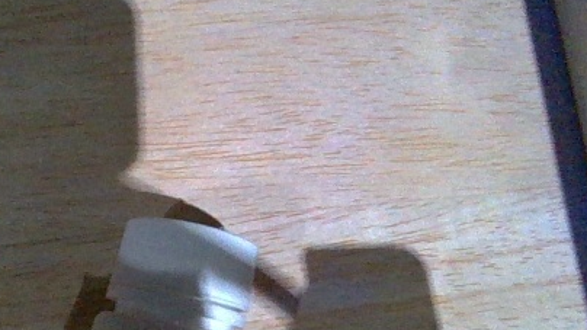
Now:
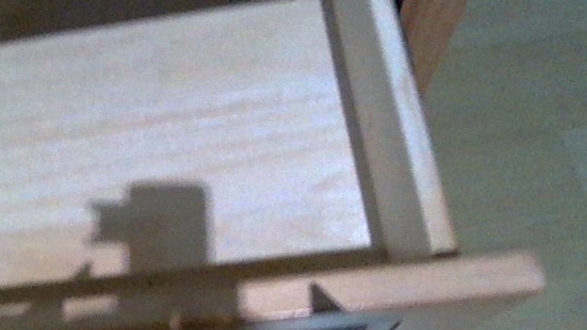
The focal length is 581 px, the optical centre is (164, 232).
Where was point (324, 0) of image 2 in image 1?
out of view
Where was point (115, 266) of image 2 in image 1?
out of view
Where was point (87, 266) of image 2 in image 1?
out of view
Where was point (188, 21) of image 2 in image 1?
out of view
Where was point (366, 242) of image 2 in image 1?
out of view
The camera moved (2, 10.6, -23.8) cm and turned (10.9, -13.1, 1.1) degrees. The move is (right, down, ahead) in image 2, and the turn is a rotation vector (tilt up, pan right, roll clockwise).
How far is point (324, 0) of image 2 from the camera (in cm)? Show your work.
Same point in image 1: out of view, so can't triangulate
Depth by eye ≈ 36.7 cm
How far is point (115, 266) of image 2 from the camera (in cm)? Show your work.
Same point in image 1: out of view, so can't triangulate
Depth by eye ≈ 33.0 cm
